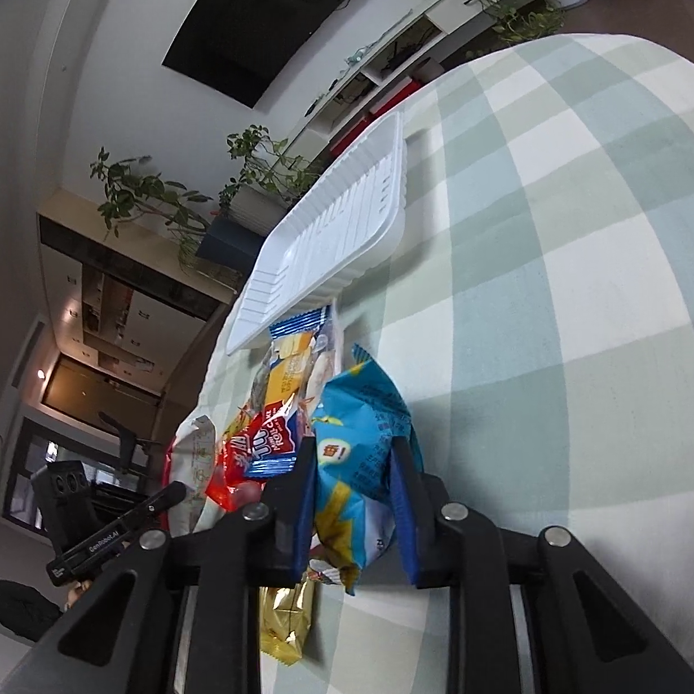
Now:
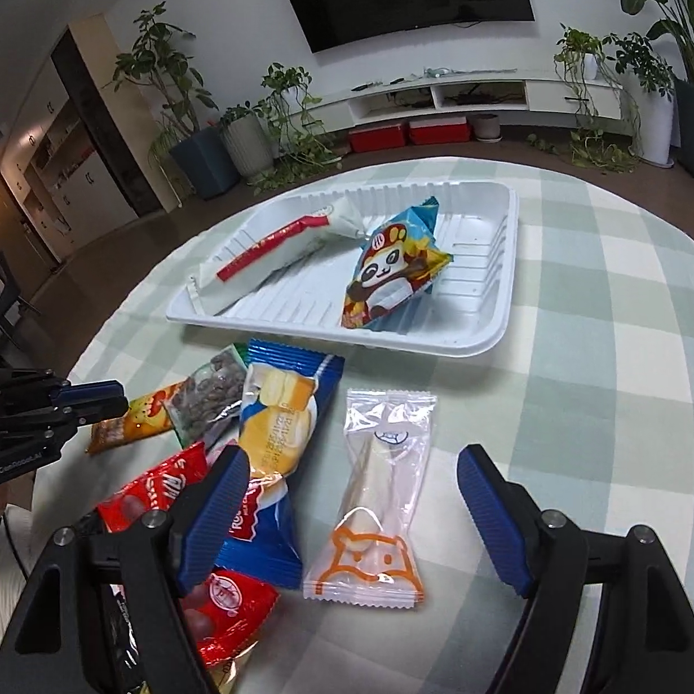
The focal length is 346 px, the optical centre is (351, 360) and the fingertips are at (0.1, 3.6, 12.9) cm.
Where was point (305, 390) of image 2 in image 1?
[307, 336]
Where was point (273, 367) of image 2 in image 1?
[287, 334]
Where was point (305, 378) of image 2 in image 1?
[308, 330]
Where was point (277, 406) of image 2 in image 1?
[290, 355]
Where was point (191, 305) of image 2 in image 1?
[238, 336]
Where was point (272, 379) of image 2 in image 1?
[286, 341]
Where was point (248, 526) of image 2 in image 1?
[287, 439]
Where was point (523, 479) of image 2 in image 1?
[463, 298]
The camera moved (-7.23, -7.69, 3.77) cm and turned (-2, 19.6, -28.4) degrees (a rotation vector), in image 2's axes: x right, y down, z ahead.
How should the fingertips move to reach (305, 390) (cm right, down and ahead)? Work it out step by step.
In image 1: (307, 336)
Lens distortion: small
Without the rotation = (307, 336) rotated by (2, -19.6, 28.4) degrees = (204, 270)
Parallax in y = 270 − 390 = -120 px
Pixels from centre = 270 − 360 = -90 px
Depth = (focal length × move down − pixels from centre × move ahead) ÷ parallax = (346 × (-7.69) − (-90) × 3.77) ÷ (-120) = (-2660.74 − (-339.3)) ÷ (-120) = -2321.44 ÷ (-120) = 19.3 cm
Right of the camera = (x − centre x) × depth ÷ focal length = (305 − 351) × 19.3 ÷ 346 = -2.6 cm
Down from the camera = (y − centre y) × depth ÷ focal length = (390 − 360) × 19.3 ÷ 346 = 1.7 cm
From the fingertips = (right, down, depth) − fingertips = (-2.6, 1.7, 19.3) − (0.1, 3.6, 12.9) = (-2.7, -1.9, 6.4) cm
Between the fingers? no
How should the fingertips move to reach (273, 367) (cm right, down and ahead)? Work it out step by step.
In image 1: (287, 334)
Lens distortion: small
Without the rotation = (287, 334) rotated by (2, -19.6, 28.4) degrees = (183, 256)
Parallax in y = 256 − 367 = -111 px
Pixels from centre = 256 − 360 = -104 px
Depth = (focal length × move down − pixels from centre × move ahead) ÷ parallax = (346 × (-7.69) − (-104) × 3.77) ÷ (-111) = (-2660.74 − (-392.08)) ÷ (-111) = -2268.66 ÷ (-111) = 20.4 cm
Right of the camera = (x − centre x) × depth ÷ focal length = (273 − 351) × 20.4 ÷ 346 = -4.6 cm
Down from the camera = (y − centre y) × depth ÷ focal length = (367 − 360) × 20.4 ÷ 346 = 0.4 cm
From the fingertips = (right, down, depth) − fingertips = (-4.6, 0.4, 20.4) − (0.1, 3.6, 12.9) = (-4.7, -3.2, 7.5) cm
Between the fingers? no
